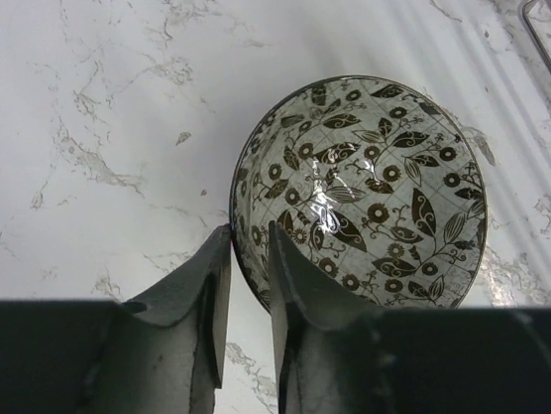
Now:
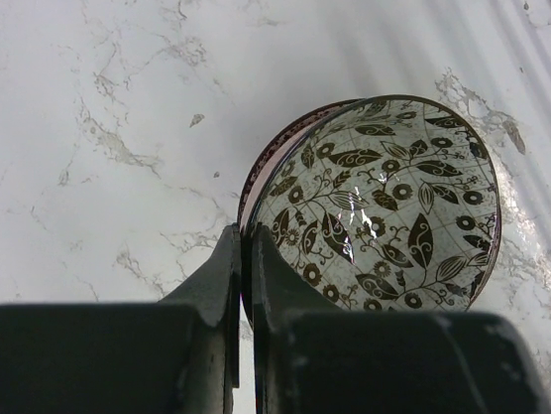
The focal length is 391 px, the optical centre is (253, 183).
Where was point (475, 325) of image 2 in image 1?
on the gripper
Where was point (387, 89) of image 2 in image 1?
hidden
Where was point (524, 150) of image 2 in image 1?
[494, 161]
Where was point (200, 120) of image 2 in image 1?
[187, 138]
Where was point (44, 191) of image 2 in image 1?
[14, 215]
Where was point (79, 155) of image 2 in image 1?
[56, 176]
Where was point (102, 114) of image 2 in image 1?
[82, 133]
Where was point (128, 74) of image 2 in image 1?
[111, 93]
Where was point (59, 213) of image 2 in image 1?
[31, 239]
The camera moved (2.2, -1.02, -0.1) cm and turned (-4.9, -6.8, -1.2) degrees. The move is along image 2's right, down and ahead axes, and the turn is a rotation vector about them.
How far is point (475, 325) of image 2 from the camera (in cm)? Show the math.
Same point in image 1: it moves with the camera, so can't triangulate
Depth ≈ 3.3 cm
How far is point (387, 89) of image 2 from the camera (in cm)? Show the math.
Same point in image 1: hidden, so can't triangulate
Depth ≈ 22.6 cm
